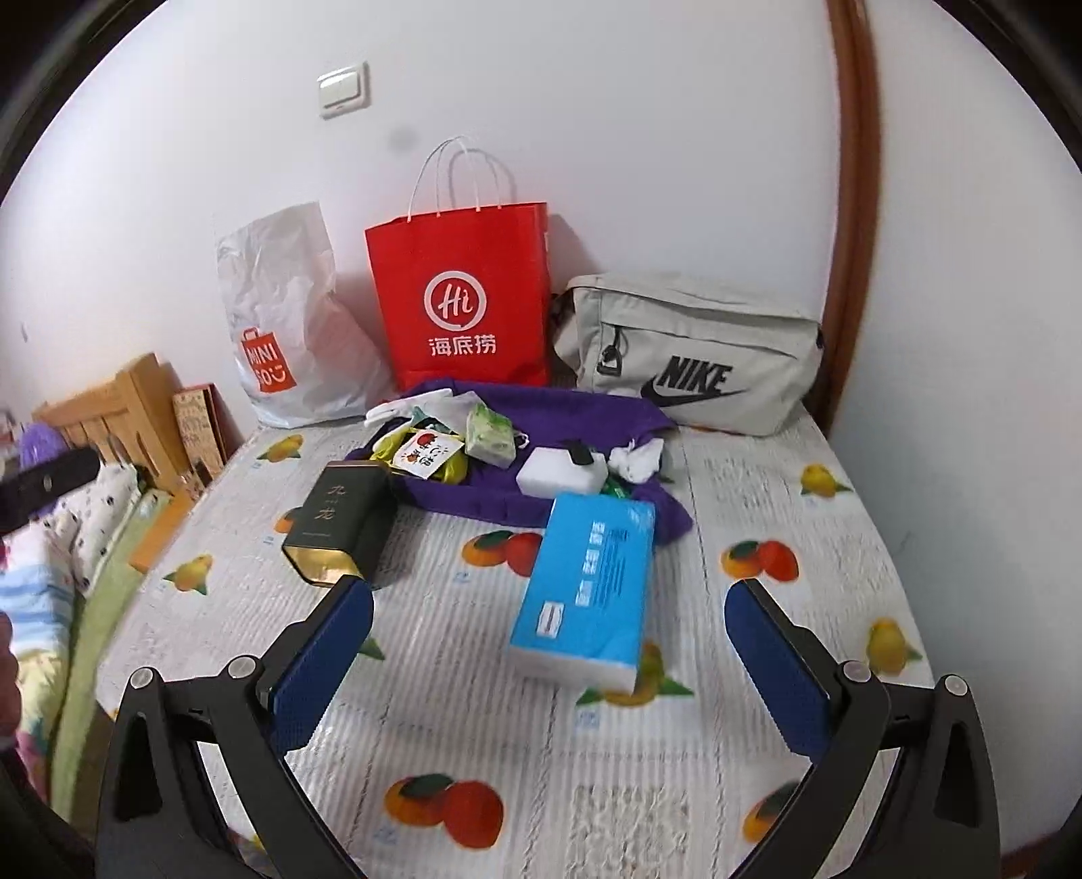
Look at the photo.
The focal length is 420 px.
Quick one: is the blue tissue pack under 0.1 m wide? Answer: Yes.
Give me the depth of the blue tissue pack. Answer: ~0.260 m.
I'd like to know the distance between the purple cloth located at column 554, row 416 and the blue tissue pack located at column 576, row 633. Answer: ~0.341 m.
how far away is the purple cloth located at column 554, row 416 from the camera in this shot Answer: ~0.555 m.
